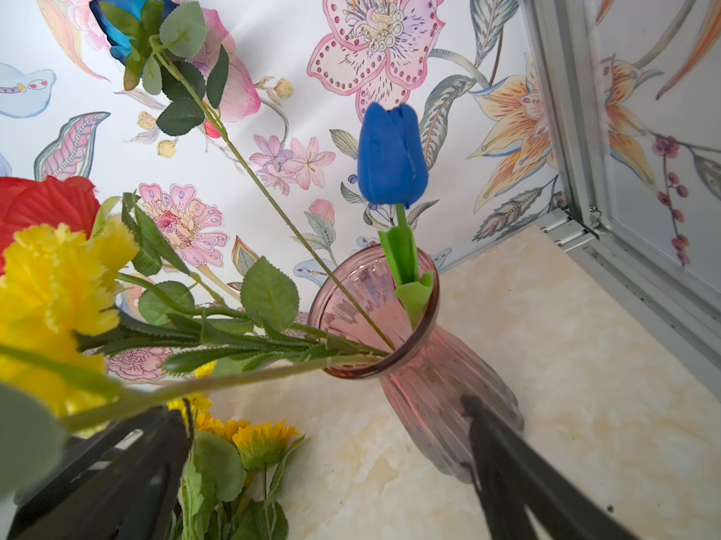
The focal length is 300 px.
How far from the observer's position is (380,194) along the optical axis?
0.469ft

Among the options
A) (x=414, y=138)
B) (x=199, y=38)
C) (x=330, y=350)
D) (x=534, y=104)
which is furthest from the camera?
(x=534, y=104)

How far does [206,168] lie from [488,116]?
347 mm

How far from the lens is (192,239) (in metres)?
0.410

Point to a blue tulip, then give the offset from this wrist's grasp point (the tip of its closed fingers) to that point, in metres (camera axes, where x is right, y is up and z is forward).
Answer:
(393, 158), offset (0.024, 0.093, 0.038)

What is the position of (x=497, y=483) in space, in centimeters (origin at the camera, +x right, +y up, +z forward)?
(3.6, -5.4, 8.9)

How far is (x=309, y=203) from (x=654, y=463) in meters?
0.390

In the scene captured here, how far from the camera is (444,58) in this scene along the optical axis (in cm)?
32.7

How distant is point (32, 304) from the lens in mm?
80

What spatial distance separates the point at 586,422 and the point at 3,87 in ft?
2.131

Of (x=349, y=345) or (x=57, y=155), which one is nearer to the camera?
(x=349, y=345)

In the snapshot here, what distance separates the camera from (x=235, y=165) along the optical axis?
14.12 inches

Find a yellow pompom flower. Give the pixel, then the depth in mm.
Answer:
(43,299), 81 mm

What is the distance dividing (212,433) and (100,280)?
0.389 m

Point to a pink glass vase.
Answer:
(427, 375)

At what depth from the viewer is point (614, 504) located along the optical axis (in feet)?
0.838

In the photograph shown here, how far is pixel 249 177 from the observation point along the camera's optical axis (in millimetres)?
371

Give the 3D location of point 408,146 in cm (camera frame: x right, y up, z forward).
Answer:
(2.0, 5.1, 13.4)

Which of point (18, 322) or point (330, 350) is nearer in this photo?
point (18, 322)

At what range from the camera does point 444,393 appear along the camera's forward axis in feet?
0.750
